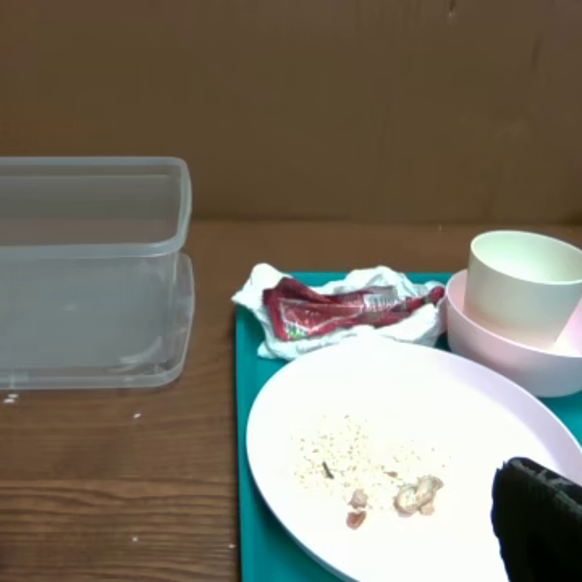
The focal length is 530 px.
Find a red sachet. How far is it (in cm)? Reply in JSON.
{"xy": [311, 314], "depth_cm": 38.5}
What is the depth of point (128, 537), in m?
0.263
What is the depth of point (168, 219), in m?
0.485
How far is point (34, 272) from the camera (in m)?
0.329
